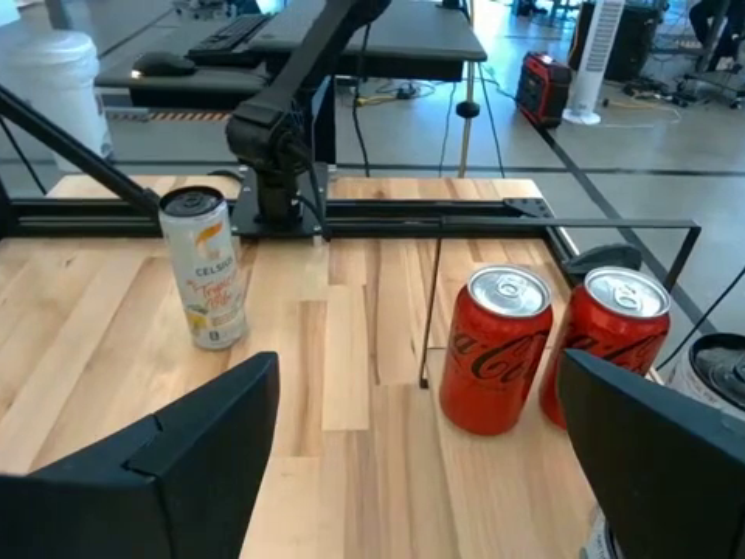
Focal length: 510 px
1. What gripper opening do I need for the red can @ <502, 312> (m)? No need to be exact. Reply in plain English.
The physical width of the red can @ <502, 312> comes out to 0.06m.
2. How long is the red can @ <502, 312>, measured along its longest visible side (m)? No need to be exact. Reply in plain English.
Measured end to end, the red can @ <502, 312> is approximately 0.13m.
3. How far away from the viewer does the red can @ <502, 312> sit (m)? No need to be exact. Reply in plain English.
Measured from the camera, the red can @ <502, 312> is 0.31m away.
